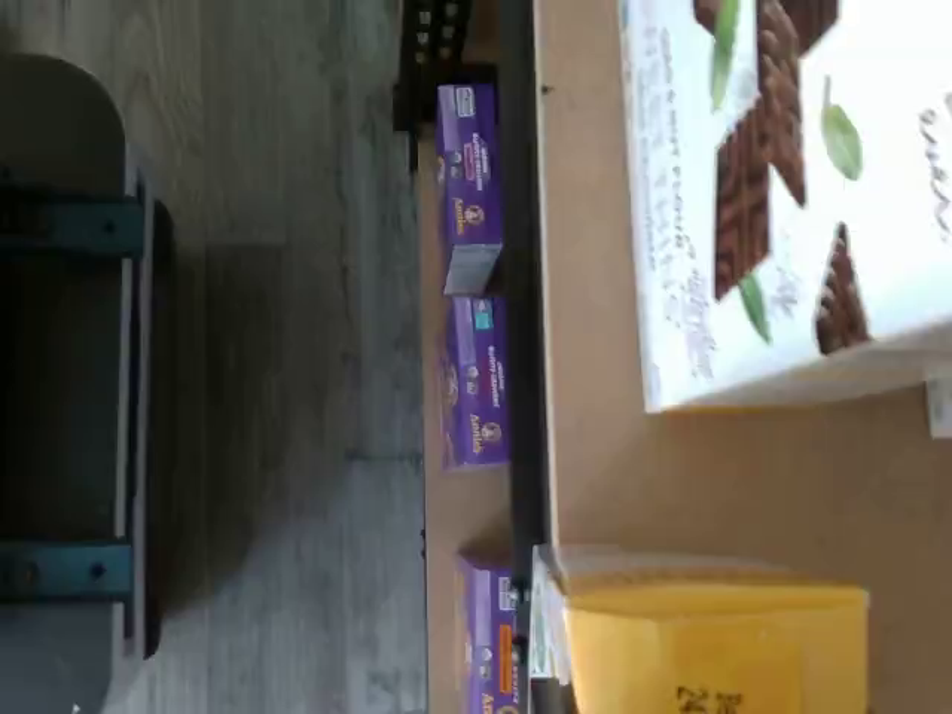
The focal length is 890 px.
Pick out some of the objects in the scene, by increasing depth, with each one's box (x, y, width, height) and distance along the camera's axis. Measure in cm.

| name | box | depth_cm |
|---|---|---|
| white cookie box | [622, 0, 330, 412] | 14.5 |
| purple box | [460, 561, 61, 153] | 70.3 |
| purple box | [442, 298, 67, 171] | 74.0 |
| purple box | [436, 85, 67, 210] | 75.9 |

